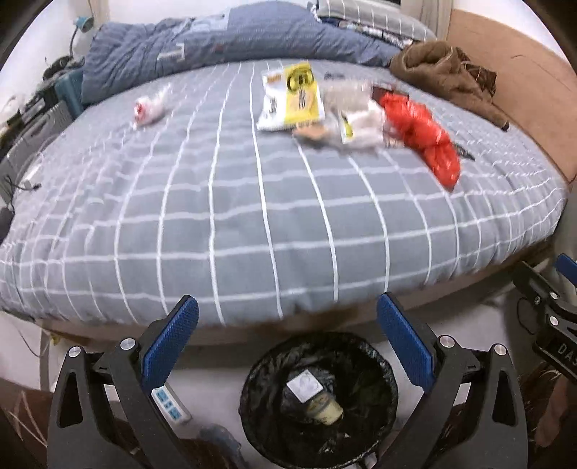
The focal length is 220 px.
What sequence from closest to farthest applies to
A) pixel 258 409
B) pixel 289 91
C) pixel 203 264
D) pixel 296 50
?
pixel 203 264 → pixel 289 91 → pixel 258 409 → pixel 296 50

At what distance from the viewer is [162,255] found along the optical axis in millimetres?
164

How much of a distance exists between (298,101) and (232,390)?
0.669 meters

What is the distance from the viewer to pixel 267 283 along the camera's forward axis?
168mm

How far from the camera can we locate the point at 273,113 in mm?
261

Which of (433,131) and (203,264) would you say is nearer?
(203,264)

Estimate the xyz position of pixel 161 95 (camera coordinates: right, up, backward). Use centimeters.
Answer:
(-22.7, 25.8, -29.5)

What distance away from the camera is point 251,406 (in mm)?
304

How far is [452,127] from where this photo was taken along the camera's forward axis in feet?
1.118

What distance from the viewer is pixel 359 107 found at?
0.790 ft

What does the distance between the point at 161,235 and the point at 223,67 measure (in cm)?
80.5

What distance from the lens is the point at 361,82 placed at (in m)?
0.244

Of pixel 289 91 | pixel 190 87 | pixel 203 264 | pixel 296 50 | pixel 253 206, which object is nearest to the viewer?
pixel 203 264

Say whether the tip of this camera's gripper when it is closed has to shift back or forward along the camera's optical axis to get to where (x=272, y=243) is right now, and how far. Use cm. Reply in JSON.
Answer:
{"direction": "forward", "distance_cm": 4.2}

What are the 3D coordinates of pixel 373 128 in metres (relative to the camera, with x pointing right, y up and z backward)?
(0.103, 0.128, -0.226)

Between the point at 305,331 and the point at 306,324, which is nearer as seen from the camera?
the point at 306,324

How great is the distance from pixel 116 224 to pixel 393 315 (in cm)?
23.4

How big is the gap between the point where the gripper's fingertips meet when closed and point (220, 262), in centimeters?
6.5

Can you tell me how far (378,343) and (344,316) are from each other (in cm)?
37.8

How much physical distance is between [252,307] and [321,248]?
0.234ft

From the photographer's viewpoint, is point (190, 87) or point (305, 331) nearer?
point (305, 331)

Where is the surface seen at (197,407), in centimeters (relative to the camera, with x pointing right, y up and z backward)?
(-25.2, -48.6, -45.5)

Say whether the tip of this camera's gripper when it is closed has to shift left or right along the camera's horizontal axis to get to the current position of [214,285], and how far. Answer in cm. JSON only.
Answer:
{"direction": "left", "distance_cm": 5.6}

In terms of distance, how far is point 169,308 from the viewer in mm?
161

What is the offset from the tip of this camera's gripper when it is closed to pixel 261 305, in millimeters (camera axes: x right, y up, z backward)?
(-19, -19, -37)

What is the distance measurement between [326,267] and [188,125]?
0.963 feet

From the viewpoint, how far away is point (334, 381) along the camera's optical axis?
462 mm
